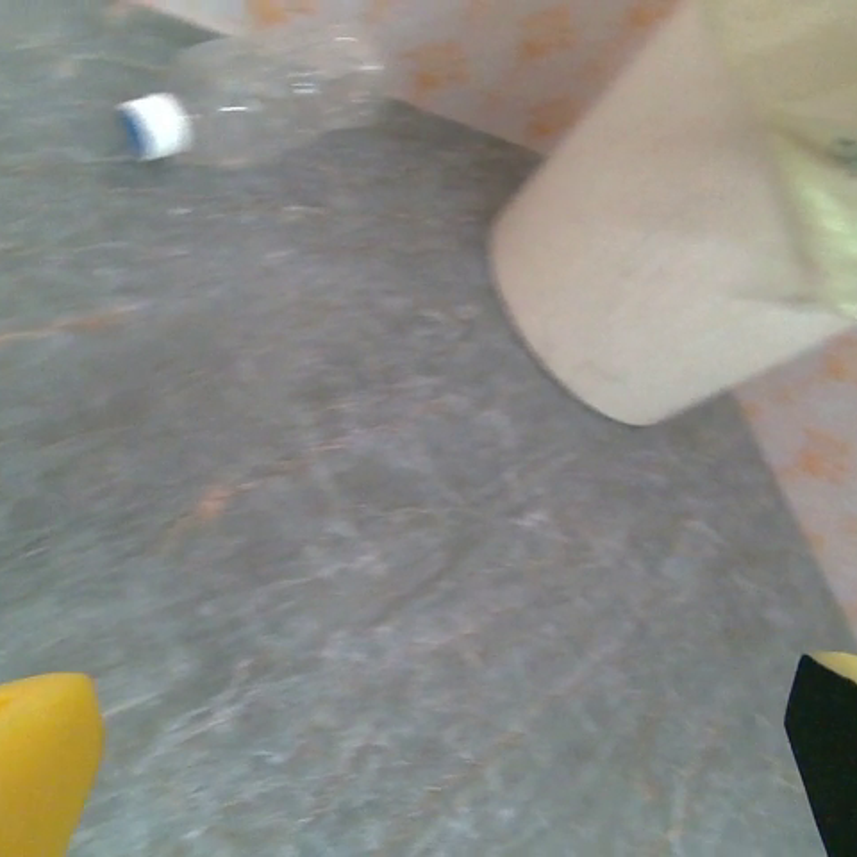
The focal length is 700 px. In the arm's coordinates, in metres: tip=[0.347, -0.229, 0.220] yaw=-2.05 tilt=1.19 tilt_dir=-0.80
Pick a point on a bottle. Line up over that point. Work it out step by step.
Bottle: pixel (245, 99)
Where the gripper would land: (63, 830)
Gap right in the image ~ -0.020 m, after correcting for the viewing angle (in raw pixels, the point is right of the landing spot)
Gap up in the image ~ 0.347 m
Image right, in the arm's axes = (cos(yaw), sin(yaw)) = (cos(-2.05), sin(-2.05)) = (-0.461, -0.887)
Image up, in the arm's axes = (-sin(yaw), cos(yaw)) = (0.887, -0.461)
Move = gap right * image right + gap up * image up = -0.020 * (-0.461, -0.887) + 0.347 * (0.887, -0.461) = (0.317, -0.142) m
Target = tip + move = (0.347, -0.229) + (0.317, -0.142) = (0.664, -0.371) m
Length of the move = sqrt(0.317**2 + (-0.142)**2) = 0.347 m
Already lined up (within 0.02 m)? 0.347 >= 0.02, so no
